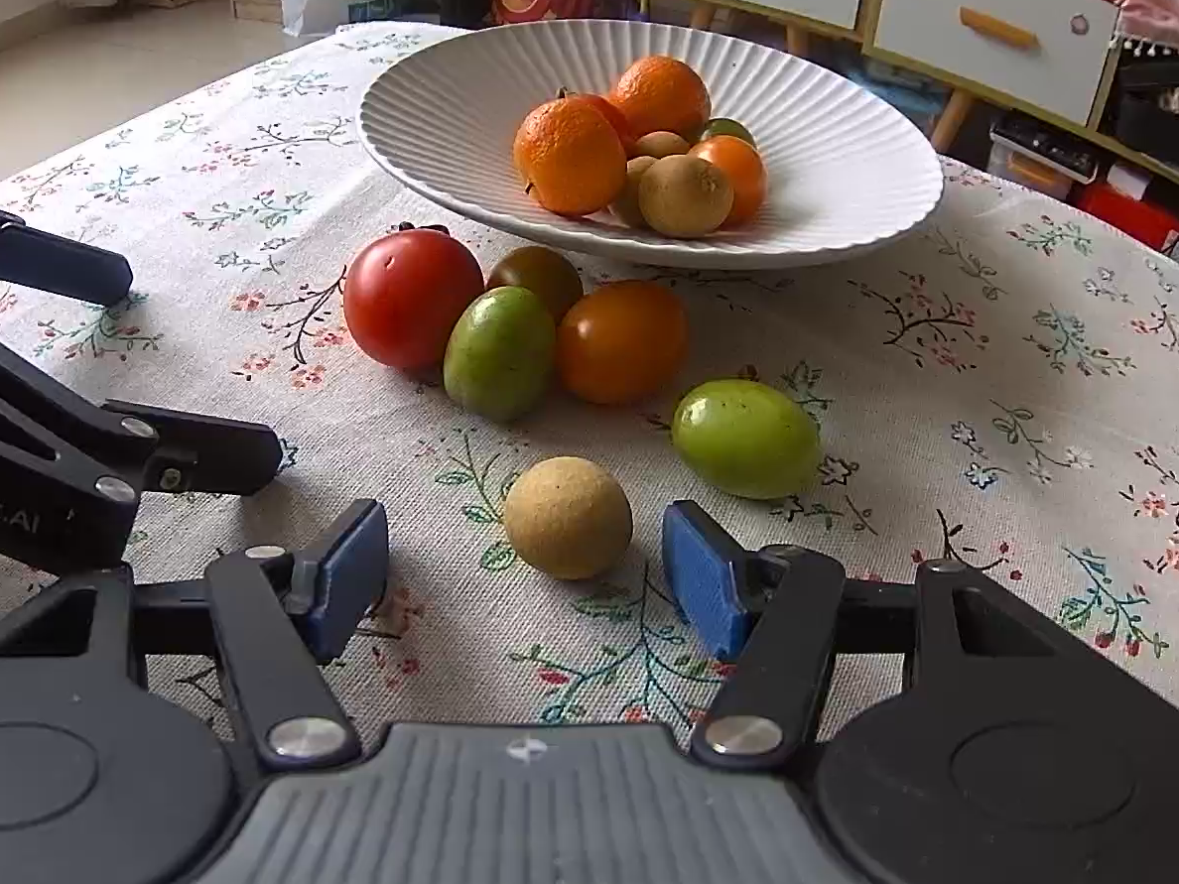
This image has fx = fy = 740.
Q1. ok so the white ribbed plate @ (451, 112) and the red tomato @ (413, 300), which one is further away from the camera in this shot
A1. I think the white ribbed plate.

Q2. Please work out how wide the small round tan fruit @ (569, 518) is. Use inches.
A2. Somewhere near 1.0 in.

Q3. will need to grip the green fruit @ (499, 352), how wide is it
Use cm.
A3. 2.6 cm

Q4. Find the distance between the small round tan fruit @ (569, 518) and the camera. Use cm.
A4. That's 14.0 cm.

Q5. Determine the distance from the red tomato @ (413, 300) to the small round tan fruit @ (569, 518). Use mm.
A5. My estimate is 72 mm.

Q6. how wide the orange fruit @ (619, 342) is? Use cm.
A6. I'd put it at 3.3 cm.

